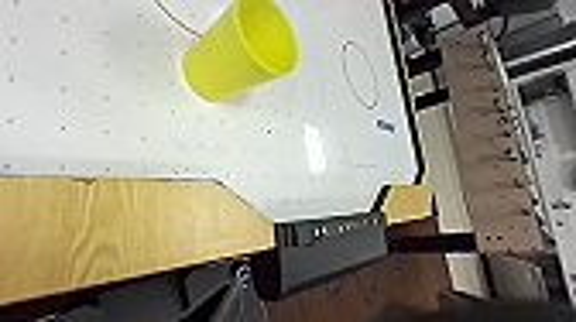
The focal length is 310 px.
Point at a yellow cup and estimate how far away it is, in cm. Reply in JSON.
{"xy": [245, 53], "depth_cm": 22.6}
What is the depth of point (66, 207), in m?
0.175
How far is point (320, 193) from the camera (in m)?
0.388
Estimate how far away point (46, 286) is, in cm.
16.1
